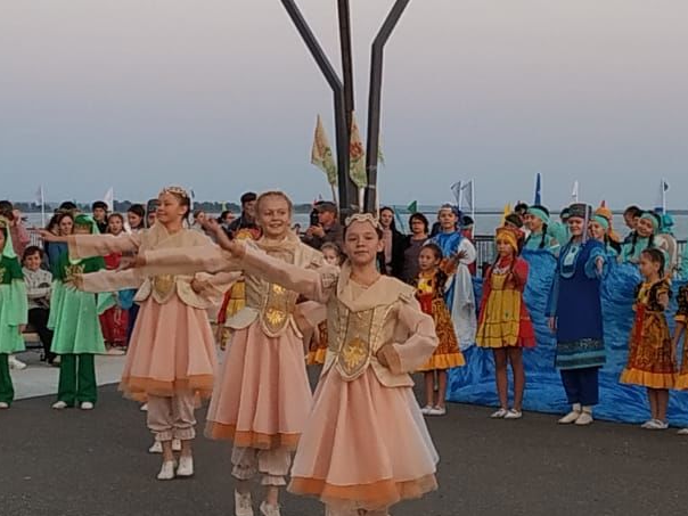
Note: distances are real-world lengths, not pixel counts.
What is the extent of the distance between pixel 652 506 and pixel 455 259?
175 inches

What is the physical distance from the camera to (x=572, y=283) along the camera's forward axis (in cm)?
1050

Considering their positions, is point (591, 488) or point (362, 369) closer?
point (362, 369)

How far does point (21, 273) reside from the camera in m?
11.6

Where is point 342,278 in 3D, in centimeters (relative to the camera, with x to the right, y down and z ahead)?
(-1, 10, 579)

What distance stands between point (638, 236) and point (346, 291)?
7961 millimetres

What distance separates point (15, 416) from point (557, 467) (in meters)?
4.83

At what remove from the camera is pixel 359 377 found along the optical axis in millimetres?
5586

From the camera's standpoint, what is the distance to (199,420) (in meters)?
10.4

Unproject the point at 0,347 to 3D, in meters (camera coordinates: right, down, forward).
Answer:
(-3.06, 0.80, 11.05)

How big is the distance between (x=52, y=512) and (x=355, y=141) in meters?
9.76

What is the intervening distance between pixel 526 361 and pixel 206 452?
4.43m

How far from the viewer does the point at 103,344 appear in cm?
1103

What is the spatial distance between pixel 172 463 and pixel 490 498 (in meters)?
2.19

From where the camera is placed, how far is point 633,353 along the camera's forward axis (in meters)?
10.1

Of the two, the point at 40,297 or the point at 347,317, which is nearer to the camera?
the point at 347,317

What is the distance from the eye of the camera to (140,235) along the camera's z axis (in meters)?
7.73

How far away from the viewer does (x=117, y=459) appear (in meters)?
8.73

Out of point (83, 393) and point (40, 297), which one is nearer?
point (83, 393)

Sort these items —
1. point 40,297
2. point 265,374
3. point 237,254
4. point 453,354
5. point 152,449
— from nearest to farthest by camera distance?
1. point 237,254
2. point 265,374
3. point 152,449
4. point 453,354
5. point 40,297

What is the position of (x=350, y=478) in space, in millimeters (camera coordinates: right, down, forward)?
(33, 994, 5427)

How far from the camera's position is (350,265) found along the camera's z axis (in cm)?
580

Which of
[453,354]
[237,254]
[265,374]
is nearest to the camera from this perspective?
[237,254]
